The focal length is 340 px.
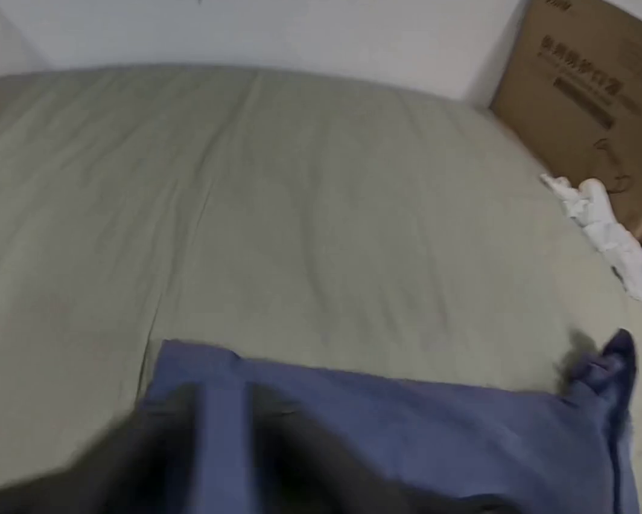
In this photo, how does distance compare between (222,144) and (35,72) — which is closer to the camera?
(222,144)

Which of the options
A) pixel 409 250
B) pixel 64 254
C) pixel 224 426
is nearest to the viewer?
pixel 224 426

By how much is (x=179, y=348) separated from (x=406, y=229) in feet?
0.972

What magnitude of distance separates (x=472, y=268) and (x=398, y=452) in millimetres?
249

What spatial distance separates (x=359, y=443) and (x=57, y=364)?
0.232 metres

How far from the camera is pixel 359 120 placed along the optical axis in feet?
1.960

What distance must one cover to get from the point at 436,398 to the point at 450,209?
0.286 meters

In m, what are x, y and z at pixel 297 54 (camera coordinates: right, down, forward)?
(-0.032, -0.480, 0.730)

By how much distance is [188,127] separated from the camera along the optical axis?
44.8 cm

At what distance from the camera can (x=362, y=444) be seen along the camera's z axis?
0.741ft

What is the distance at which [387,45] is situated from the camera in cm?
77.0

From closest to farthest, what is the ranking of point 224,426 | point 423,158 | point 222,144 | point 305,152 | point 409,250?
point 224,426, point 409,250, point 222,144, point 305,152, point 423,158

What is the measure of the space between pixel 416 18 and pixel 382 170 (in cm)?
54.5

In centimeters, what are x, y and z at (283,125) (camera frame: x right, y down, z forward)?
(-5.3, -20.7, 51.4)

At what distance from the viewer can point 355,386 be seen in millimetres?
266

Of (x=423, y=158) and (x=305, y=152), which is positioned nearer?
(x=305, y=152)

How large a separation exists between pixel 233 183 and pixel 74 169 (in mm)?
204

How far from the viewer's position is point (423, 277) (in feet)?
1.224

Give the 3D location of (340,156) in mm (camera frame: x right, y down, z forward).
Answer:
(32, -144, 490)

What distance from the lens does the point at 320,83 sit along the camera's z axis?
2.254 ft

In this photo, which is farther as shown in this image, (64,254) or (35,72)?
(35,72)

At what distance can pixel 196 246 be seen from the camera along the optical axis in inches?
12.29

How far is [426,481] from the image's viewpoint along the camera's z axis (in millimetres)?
225
